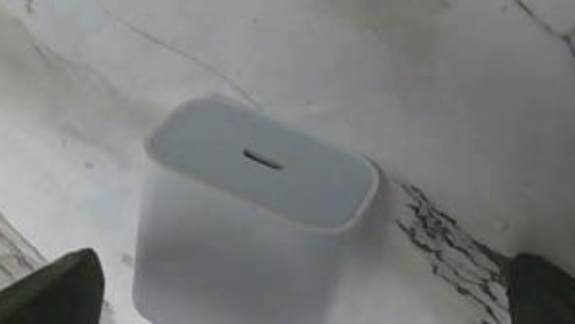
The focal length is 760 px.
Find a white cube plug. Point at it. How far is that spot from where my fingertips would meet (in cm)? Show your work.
Where the fingertips would meet: at (305, 274), depth ≈ 14.9 cm
White cube plug: at (247, 237), depth ≈ 13.9 cm
Forward = object depth - fingertip depth = 13.9 - 14.9 = -1.0 cm
Right of the fingertips ≈ -1.0 cm
Down from the fingertips ≈ -0.8 cm
Total distance = sqrt(forward^2 + right^2 + down^2) = sqrt((-1.0)^2 + (-1.0)^2 + (-0.8)^2) = 1.6 cm
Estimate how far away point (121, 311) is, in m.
0.206
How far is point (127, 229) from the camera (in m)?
0.188
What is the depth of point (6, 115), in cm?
18.3
